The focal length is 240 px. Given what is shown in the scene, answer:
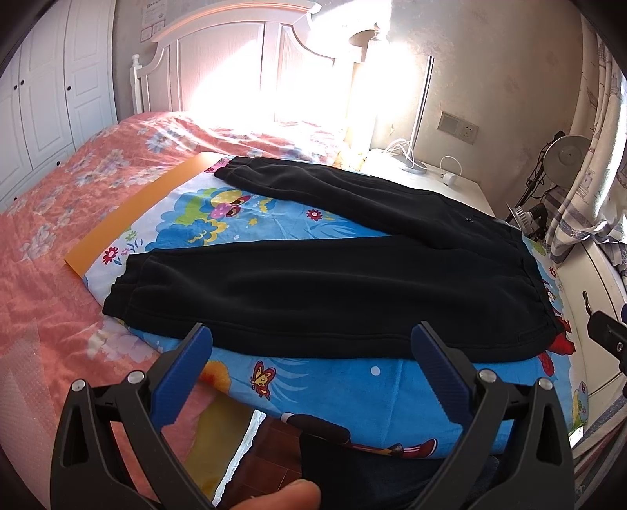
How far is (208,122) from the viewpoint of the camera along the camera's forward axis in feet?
2.87

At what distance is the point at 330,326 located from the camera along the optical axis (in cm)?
29.4

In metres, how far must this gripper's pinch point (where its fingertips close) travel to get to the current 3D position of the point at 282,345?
0.17

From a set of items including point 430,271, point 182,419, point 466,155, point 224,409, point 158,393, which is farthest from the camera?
point 466,155

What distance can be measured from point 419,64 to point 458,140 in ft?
1.14

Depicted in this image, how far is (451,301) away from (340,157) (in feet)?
2.05

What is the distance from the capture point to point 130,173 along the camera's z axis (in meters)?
0.61

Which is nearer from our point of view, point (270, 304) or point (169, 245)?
point (270, 304)

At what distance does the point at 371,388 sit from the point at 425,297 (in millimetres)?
152

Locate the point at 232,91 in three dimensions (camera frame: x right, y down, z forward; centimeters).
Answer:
(-37.6, -78.3, 89.8)

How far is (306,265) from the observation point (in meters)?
0.37

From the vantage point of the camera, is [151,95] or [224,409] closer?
[224,409]

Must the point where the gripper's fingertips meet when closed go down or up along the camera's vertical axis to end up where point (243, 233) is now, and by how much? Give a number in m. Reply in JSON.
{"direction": "up", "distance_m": 0.081}

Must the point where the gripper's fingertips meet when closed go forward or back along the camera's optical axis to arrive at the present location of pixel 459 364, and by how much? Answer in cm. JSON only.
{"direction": "back", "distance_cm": 5.8}

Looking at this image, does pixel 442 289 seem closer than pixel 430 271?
Yes

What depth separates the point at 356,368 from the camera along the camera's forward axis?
0.27 m

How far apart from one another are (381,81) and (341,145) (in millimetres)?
328

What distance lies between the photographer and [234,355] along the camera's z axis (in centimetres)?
26.6

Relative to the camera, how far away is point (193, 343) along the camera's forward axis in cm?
9.2

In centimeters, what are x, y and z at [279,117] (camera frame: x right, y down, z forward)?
(-14.5, -62.3, 93.5)

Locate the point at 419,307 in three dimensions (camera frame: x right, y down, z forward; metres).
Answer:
(0.151, 0.070, 0.316)

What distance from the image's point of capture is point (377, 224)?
17.84 inches

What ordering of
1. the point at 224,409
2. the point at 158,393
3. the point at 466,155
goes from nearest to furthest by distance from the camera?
the point at 158,393 < the point at 224,409 < the point at 466,155

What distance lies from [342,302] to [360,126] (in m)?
0.84

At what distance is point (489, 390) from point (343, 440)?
0.711 feet

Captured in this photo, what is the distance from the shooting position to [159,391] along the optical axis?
6.1cm

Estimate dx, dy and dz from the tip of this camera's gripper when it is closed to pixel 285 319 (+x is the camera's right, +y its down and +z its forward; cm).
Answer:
(-3.3, 4.1, 16.4)
